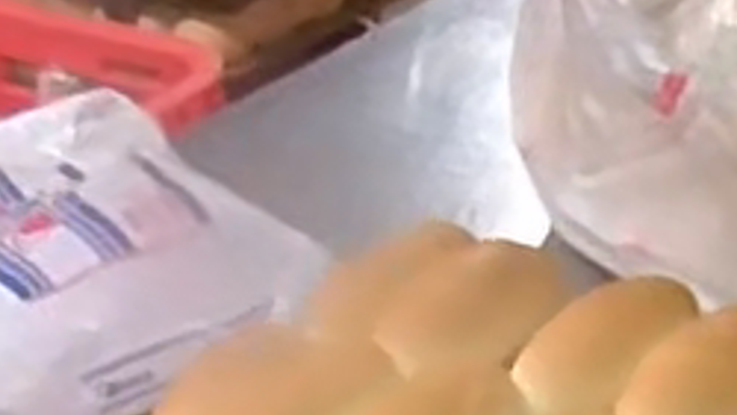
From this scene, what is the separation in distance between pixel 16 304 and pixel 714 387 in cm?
33.6

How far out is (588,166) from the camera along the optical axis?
80.2 centimetres

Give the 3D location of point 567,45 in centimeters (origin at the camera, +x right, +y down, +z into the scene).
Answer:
(8.1, -6.6, 77.3)

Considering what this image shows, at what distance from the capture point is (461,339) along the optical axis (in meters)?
0.652

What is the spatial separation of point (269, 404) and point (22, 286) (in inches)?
8.39

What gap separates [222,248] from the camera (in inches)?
33.81

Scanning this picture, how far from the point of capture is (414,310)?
0.668 metres

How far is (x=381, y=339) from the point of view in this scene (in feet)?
2.172

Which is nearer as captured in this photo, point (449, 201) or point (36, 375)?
point (36, 375)

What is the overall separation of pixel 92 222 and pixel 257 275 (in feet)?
0.263

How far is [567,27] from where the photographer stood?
0.769 m

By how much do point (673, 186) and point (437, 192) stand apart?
261mm

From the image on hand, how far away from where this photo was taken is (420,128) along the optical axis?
104.6cm

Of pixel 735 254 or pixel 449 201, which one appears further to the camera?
pixel 449 201

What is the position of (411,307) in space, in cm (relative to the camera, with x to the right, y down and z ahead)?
(1.5, 3.5, 67.1)

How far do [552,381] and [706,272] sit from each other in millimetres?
151

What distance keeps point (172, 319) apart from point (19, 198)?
0.396 ft

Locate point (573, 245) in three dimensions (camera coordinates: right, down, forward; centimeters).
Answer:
(9.3, 1.8, 86.7)

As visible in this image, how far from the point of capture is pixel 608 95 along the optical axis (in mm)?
771

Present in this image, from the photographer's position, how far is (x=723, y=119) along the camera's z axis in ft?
2.358
